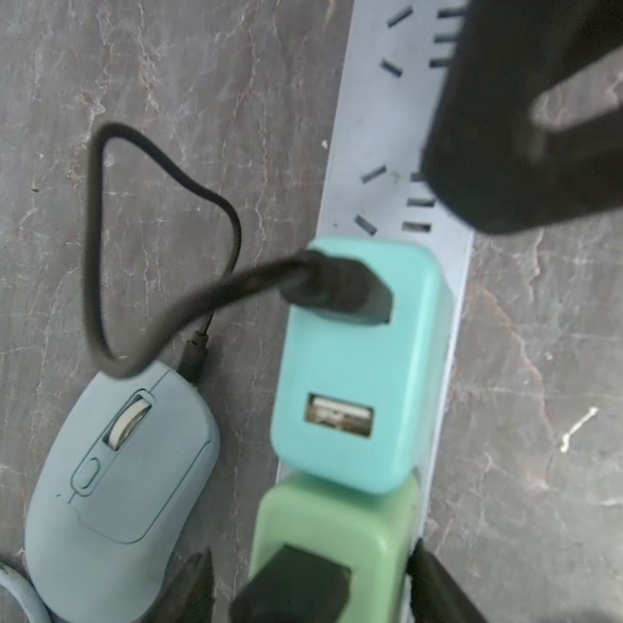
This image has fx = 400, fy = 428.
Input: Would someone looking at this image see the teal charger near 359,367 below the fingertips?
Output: No.
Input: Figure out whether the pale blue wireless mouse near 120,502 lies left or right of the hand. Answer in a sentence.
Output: Relative to the gripper, the pale blue wireless mouse near 120,502 is on the left.
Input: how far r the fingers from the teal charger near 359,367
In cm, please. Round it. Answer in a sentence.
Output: The distance from the fingertips to the teal charger near 359,367 is 5 cm.
